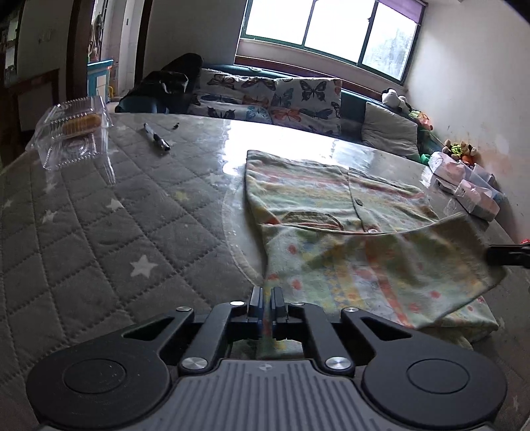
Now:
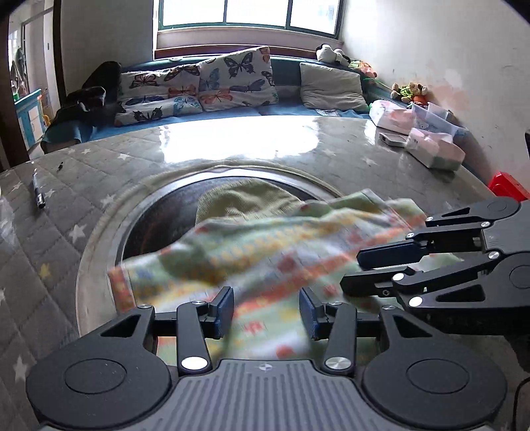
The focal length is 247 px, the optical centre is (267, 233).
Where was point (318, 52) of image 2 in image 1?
[384, 95]
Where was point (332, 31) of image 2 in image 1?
[399, 77]
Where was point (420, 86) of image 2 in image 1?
[470, 147]
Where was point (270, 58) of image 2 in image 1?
[341, 91]
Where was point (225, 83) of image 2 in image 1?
[296, 104]
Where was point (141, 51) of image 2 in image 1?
[223, 53]
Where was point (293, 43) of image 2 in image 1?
[362, 81]
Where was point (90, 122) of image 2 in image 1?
[164, 104]
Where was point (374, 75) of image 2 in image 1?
[430, 128]
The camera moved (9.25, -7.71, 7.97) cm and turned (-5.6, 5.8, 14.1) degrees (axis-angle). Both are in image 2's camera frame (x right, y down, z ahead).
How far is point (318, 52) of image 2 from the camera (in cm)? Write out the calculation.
Same point in image 1: (384, 95)
Lens distortion: too large to triangulate
Estimated depth ≈ 179.1 cm
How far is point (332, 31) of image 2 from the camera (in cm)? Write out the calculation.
Same point in image 1: (399, 77)
Lens distortion: too large to triangulate
Estimated depth ≈ 217.5 cm
